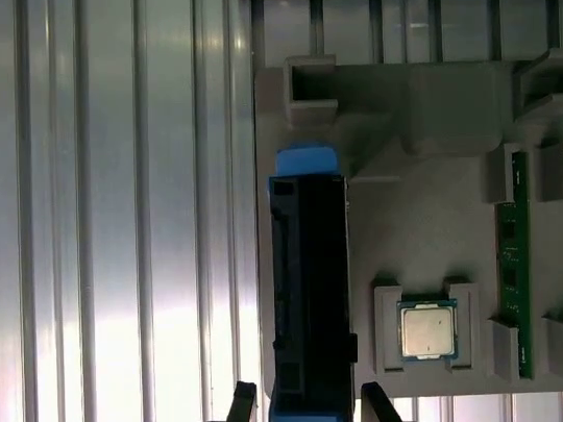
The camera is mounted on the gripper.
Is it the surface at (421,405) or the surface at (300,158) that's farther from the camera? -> The surface at (421,405).
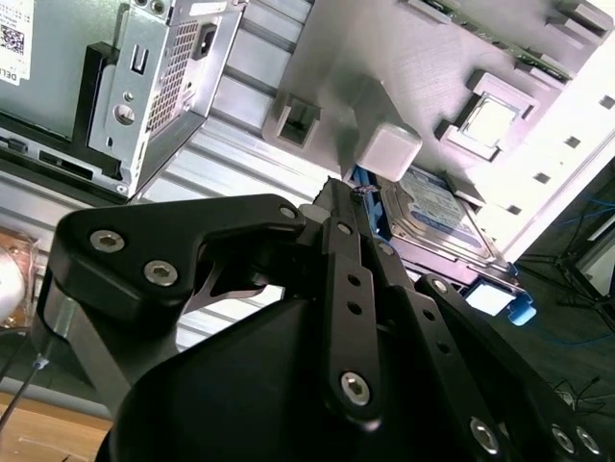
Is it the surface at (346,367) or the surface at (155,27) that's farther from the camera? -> The surface at (155,27).
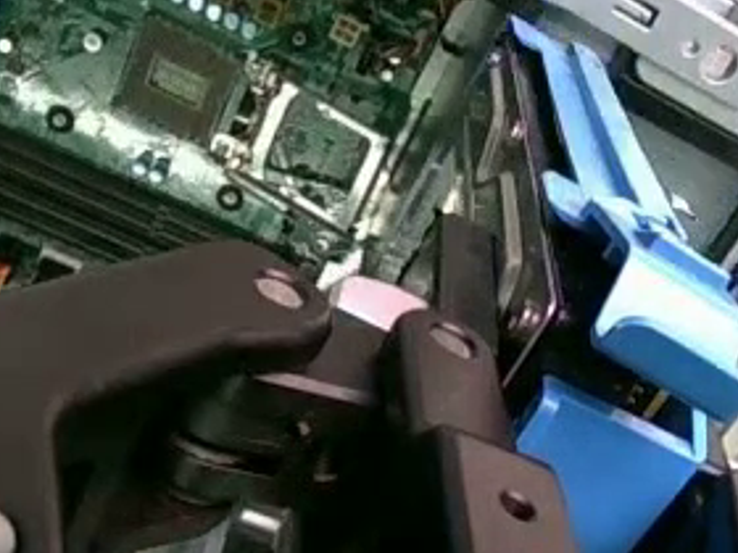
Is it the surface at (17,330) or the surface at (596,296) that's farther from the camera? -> The surface at (596,296).
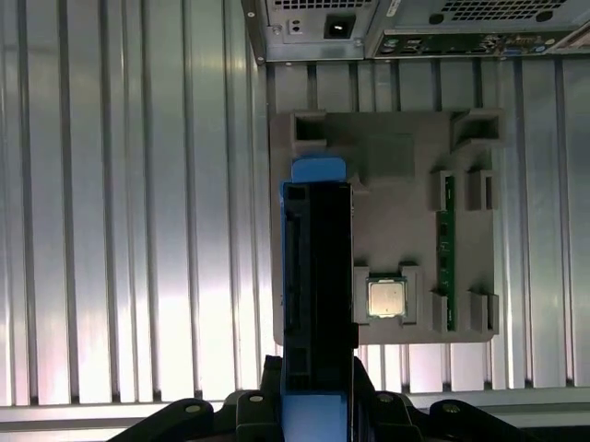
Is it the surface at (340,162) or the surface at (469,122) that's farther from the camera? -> The surface at (469,122).
